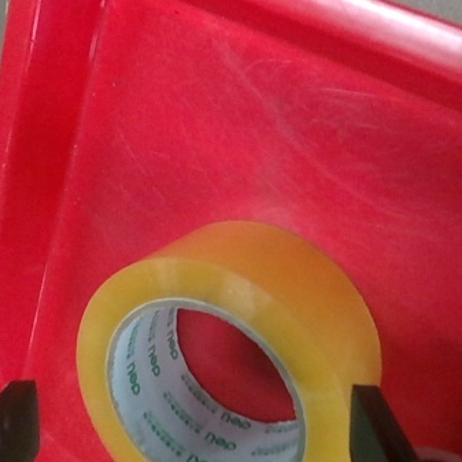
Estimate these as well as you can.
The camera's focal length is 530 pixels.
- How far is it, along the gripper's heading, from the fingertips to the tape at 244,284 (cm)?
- About 1.1 cm.
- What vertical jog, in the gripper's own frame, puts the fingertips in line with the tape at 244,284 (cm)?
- Up 3.3 cm.
